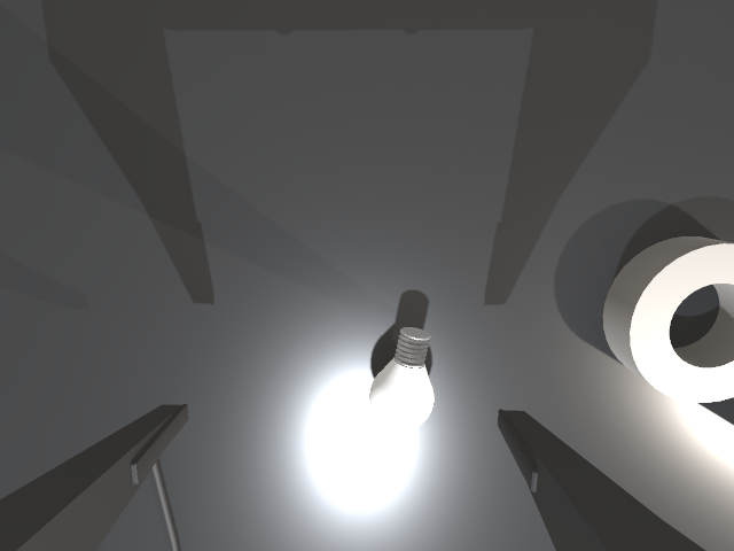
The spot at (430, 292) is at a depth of 177 millimeters.
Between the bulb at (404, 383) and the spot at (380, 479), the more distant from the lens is the spot at (380, 479).
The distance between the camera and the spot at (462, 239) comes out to 172 millimeters.
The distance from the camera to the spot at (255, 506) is 200 millimeters.
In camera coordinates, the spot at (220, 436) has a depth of 192 millimeters.
